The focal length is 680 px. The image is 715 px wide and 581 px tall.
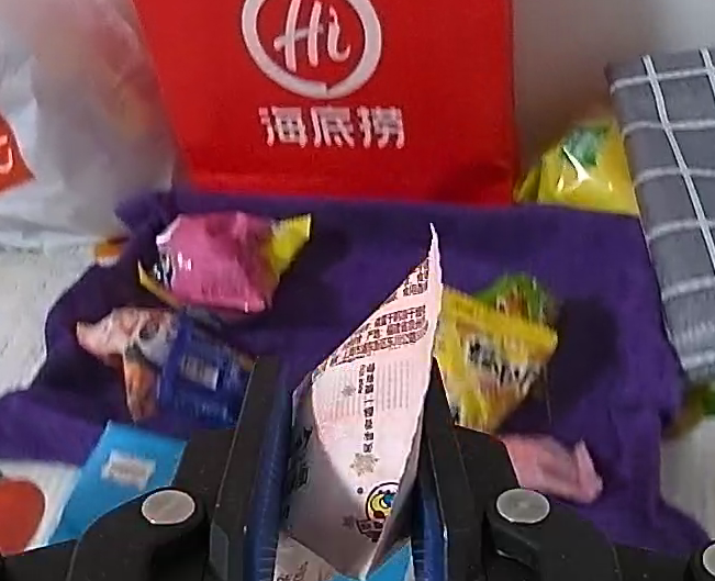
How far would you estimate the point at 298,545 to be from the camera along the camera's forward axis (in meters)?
0.111

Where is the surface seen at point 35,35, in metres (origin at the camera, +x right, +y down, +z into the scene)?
(-0.211, -0.161, 0.382)

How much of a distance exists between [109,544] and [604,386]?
31.2cm

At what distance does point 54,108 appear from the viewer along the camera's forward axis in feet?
1.345

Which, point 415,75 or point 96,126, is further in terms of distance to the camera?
point 96,126

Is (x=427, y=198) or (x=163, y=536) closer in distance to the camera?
(x=163, y=536)

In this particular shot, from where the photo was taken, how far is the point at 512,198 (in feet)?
1.409

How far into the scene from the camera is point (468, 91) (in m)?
0.376

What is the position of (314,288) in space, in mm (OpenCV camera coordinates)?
(-27, -1, 433)

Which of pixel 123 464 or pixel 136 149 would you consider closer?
pixel 123 464

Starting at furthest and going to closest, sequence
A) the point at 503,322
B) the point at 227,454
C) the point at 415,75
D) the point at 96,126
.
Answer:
the point at 96,126
the point at 415,75
the point at 503,322
the point at 227,454

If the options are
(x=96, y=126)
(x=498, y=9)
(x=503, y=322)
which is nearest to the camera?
(x=503, y=322)

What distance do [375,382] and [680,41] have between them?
443 millimetres

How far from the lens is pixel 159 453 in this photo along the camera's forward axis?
28.9cm

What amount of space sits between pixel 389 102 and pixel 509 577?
347 mm

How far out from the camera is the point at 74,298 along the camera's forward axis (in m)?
0.392

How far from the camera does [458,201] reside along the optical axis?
0.432 meters

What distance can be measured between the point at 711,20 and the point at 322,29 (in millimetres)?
282

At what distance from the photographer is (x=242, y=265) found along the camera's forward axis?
1.257ft

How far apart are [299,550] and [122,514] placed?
0.131 feet

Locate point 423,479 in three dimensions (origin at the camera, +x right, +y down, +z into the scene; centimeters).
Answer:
(0.9, 2.6, 8.8)

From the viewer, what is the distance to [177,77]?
1.348 ft

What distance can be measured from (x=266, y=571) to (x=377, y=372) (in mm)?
33
